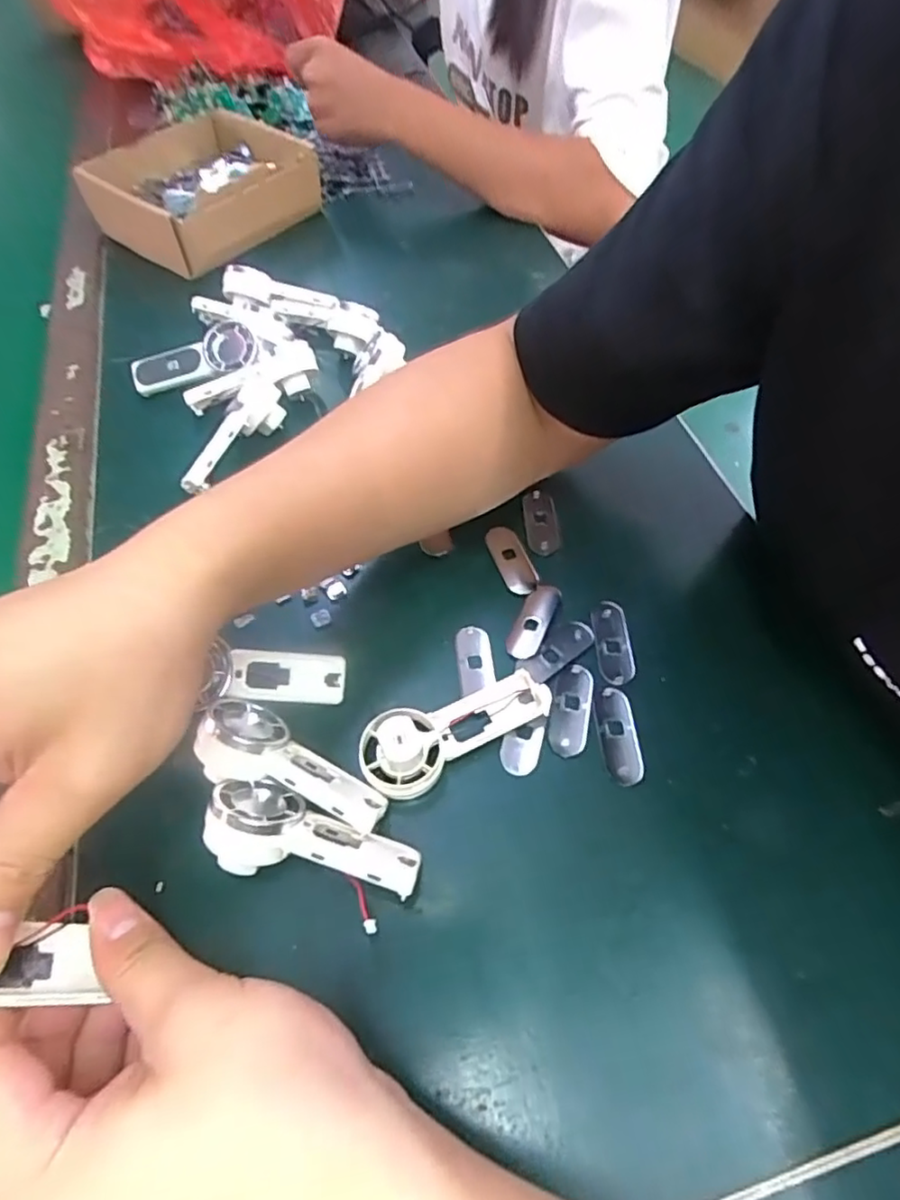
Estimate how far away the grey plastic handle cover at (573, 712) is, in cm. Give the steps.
Edge pixels: (575, 664), (565, 759)
Real span ≈ 4.9 cm
Apparent span = sqrt((575 - 565)^2 + (759 - 664)^2) = 96 px
Focal length ≈ 630 px
Depth = focal length * real span / apparent span = 630 * 4.9 / 96 = 32.2 cm
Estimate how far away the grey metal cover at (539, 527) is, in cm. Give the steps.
Edge pixels: (535, 489), (546, 557)
Real span ≈ 4.4 cm
Apparent span = sqrt((546 - 535)^2 + (557 - 489)^2) = 69 px
Depth = focal length * real span / apparent span = 630 * 4.4 / 69 = 40.2 cm
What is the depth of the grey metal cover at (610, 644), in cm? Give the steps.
Edge pixels: (605, 601), (621, 687)
Real span ≈ 4.8 cm
Apparent span = sqrt((621 - 605)^2 + (687 - 601)^2) = 87 px
Depth = focal length * real span / apparent span = 630 * 4.8 / 87 = 34.8 cm
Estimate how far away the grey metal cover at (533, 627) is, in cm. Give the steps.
Edge pixels: (550, 586), (516, 660)
Real span ≈ 4.6 cm
Apparent span = sqrt((550 - 516)^2 + (660 - 586)^2) = 81 px
Depth = focal length * real span / apparent span = 630 * 4.6 / 81 = 35.8 cm
